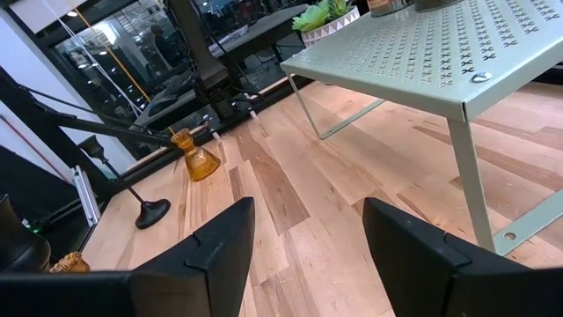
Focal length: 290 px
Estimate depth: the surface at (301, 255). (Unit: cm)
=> About 30 centimetres.
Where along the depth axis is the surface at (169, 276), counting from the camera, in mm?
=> About 44 millimetres.
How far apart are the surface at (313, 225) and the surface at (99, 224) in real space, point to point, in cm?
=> About 53 centimetres.
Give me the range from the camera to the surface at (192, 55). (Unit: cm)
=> About 62 centimetres.
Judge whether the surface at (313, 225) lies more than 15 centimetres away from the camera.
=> Yep.
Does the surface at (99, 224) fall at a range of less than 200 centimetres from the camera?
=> Yep.
